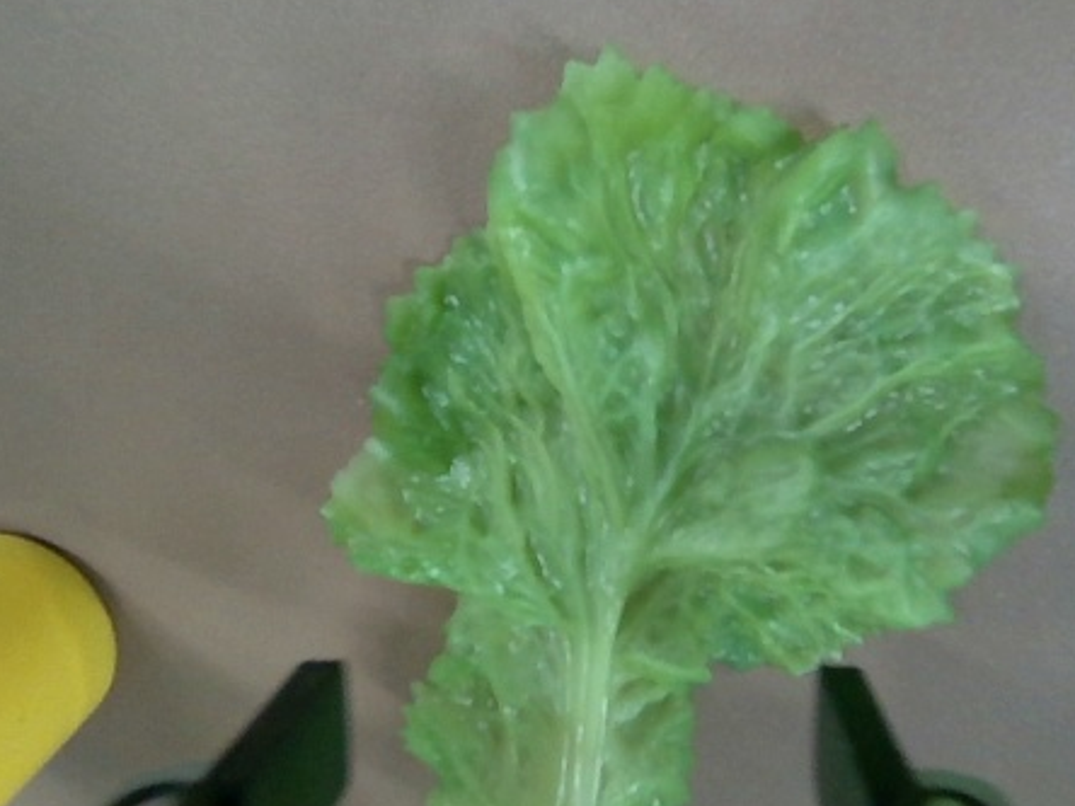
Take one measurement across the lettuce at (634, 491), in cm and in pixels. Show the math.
True size ≈ 10.4 cm
Endpoints: (439, 264), (788, 670)
Apparent size = √((788 − 439)² + (670 − 264)²) = 535 px
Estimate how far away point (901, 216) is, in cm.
15.3
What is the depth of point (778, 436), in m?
0.158
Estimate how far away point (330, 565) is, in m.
0.188
